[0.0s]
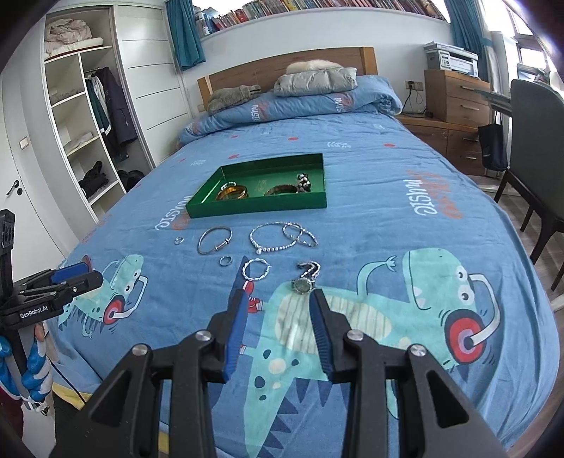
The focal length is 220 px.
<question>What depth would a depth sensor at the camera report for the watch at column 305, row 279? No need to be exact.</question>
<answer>10 inches.</answer>
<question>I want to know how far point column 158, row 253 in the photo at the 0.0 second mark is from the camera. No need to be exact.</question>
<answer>16 inches.</answer>
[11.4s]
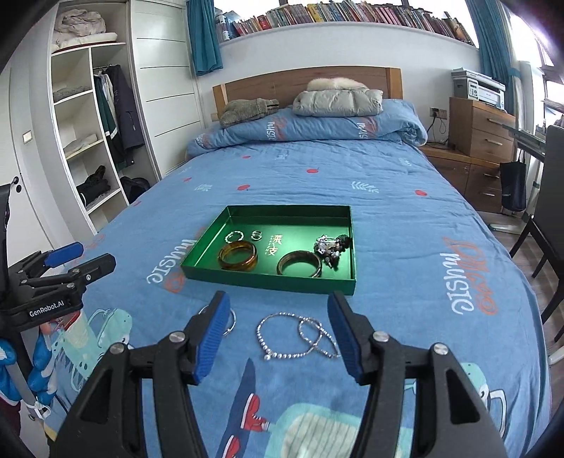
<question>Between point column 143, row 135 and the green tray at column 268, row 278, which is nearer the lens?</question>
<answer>The green tray at column 268, row 278.</answer>
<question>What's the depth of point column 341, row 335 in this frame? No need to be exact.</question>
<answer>4 inches.</answer>
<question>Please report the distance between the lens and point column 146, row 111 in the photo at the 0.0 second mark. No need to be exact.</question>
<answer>51 inches.</answer>
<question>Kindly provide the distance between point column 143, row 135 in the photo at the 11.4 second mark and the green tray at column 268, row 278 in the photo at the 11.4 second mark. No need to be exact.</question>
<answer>62 inches.</answer>
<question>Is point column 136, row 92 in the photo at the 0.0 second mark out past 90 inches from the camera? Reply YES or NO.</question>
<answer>NO.</answer>
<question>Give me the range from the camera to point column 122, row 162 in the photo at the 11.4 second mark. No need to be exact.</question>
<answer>46 inches.</answer>
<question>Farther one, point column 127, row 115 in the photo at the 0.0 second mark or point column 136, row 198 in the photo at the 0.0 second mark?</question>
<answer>Point column 127, row 115 in the photo at the 0.0 second mark.</answer>
